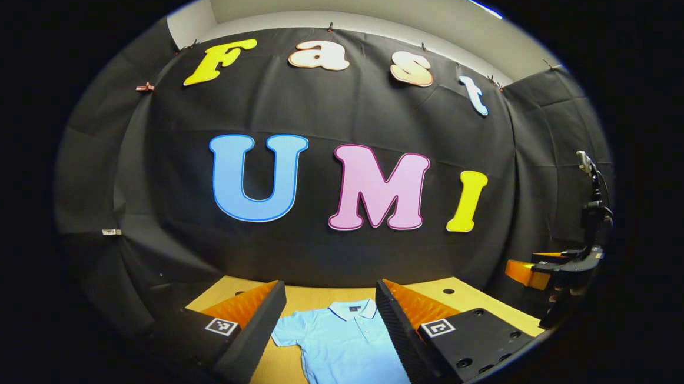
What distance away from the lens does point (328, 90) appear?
565 millimetres

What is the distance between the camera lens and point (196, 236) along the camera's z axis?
534mm

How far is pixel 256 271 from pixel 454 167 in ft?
2.99

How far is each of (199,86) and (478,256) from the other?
1.53 metres

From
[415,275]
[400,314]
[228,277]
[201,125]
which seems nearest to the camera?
[400,314]

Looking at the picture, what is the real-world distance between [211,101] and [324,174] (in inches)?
21.24

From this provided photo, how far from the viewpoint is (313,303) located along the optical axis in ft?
1.78

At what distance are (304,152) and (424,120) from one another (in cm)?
47.1

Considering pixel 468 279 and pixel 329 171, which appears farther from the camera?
pixel 468 279

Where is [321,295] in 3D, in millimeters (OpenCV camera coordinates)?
(-74, 440, 604)

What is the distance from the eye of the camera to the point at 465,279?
2.360 ft

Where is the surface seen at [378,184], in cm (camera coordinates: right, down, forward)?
(12.2, -2.9, 61.7)

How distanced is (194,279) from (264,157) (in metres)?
0.65

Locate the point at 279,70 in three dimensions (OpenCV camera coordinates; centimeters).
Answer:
(-22.0, -51.3, 52.7)

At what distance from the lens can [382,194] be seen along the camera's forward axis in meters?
0.62

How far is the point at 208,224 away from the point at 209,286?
0.33m

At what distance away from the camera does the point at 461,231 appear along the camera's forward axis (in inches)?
27.26

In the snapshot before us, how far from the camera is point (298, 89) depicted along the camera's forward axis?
1.801 ft

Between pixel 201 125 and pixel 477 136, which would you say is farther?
pixel 477 136

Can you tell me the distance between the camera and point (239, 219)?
1.838ft

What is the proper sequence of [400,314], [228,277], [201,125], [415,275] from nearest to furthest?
[400,314] < [201,125] < [228,277] < [415,275]

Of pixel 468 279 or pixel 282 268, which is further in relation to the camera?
pixel 468 279

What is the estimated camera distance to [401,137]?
618mm
